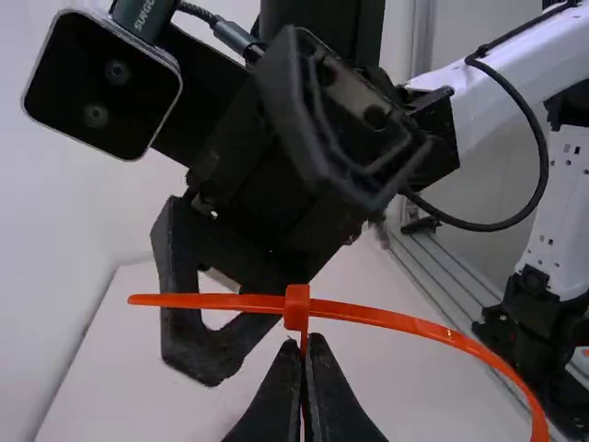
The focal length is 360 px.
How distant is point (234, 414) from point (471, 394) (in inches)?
13.72

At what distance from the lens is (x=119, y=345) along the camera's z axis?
25.90 inches

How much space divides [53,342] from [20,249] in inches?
6.73

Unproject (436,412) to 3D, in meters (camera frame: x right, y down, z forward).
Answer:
(0.189, 0.265, 0.502)

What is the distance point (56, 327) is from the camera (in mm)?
626

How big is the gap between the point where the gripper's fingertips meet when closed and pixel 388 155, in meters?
0.065

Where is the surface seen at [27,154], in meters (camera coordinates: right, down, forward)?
(-0.485, -0.124, 0.626)

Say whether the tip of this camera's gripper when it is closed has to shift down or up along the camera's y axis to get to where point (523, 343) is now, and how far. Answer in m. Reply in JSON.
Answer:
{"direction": "down", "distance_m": 0.127}

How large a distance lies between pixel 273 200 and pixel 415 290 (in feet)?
2.202

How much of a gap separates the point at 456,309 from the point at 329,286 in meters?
0.258

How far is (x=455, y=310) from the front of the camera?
656 mm

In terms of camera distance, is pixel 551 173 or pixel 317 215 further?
pixel 551 173

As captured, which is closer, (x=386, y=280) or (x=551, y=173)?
(x=551, y=173)

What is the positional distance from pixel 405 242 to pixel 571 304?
1.525 ft

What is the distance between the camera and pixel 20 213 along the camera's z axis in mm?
583

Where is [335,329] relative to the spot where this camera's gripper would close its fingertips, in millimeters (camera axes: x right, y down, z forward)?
(61, 159, 570)

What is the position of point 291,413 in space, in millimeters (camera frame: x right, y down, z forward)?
(-2, 31, 59)

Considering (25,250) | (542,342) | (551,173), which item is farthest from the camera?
(25,250)

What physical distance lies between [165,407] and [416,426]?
36.5 centimetres

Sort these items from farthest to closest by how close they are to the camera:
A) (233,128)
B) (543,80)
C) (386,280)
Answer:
(386,280)
(543,80)
(233,128)

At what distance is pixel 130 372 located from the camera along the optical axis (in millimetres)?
601

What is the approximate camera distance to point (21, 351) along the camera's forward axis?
1.745ft

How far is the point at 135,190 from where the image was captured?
2.817 ft

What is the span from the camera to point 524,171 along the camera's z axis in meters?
1.016

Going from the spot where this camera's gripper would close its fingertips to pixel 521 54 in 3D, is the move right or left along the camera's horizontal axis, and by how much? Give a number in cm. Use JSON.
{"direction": "right", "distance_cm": 16.2}

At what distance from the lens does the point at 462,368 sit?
566mm

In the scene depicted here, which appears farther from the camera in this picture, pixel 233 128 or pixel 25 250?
pixel 25 250
